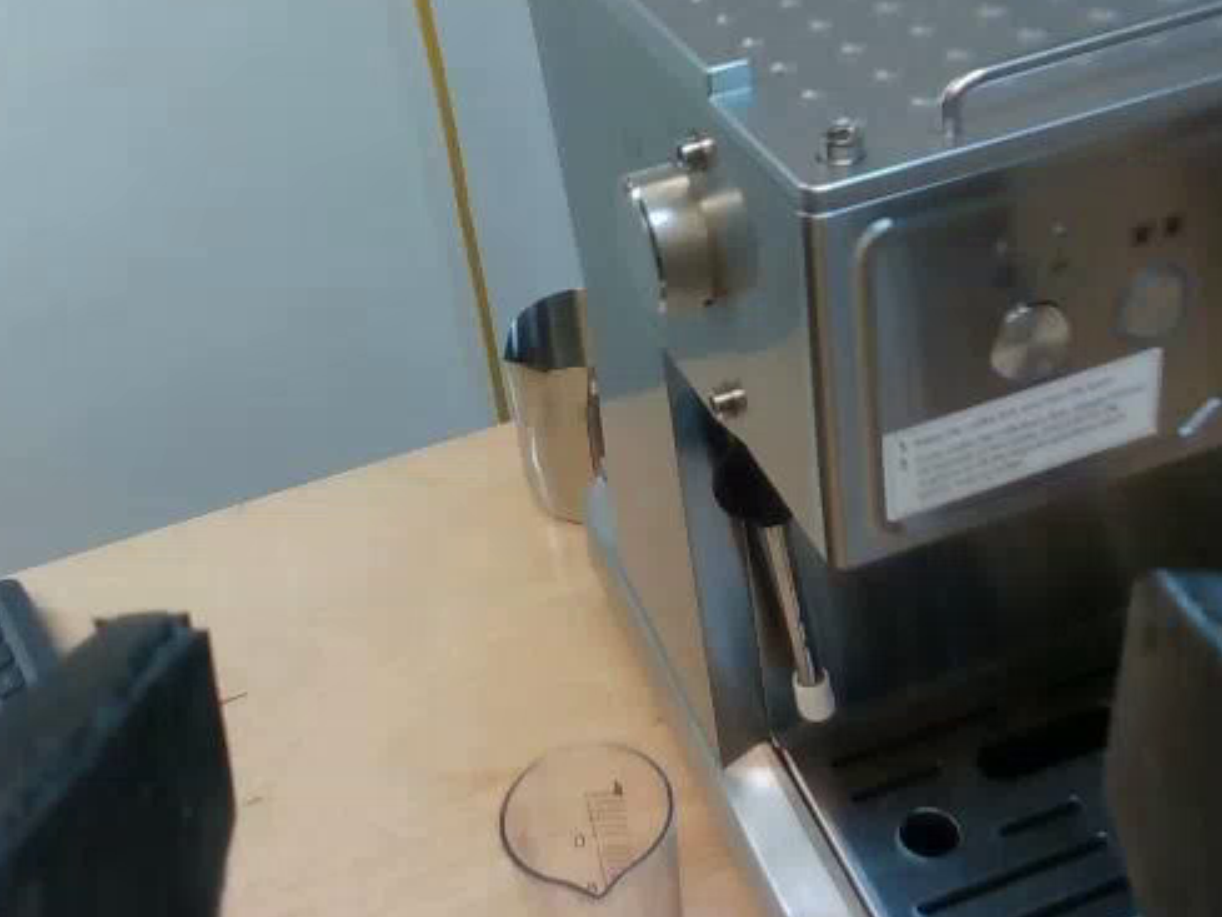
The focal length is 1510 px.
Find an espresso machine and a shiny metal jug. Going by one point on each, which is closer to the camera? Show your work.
Espresso machine: pixel (1005, 228), depth: about 31.2 cm
Shiny metal jug: pixel (551, 406), depth: about 71.4 cm
Comparison: 31.2 < 71.4
Answer: espresso machine
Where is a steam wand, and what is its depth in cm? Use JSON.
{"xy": [783, 583], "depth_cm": 48.3}
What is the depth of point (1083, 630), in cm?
55.5
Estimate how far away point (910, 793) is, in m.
0.507
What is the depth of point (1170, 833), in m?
0.111
